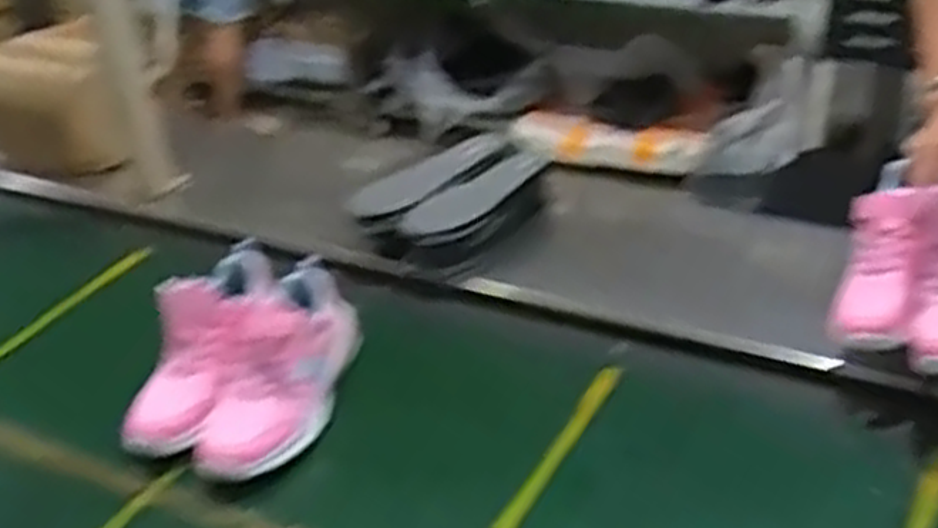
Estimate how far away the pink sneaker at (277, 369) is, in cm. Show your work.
Opposite edges: (314, 257), (222, 482)
Actual size across the view ≈ 25.3 cm
Apparent size = sqrt((314 - 222)^2 + (482 - 257)^2) = 243 px
Focal length ≈ 1060 px
Distance from the camera = focal length * actual size / apparent size = 1060 * 25.3 / 243 = 110.4 cm
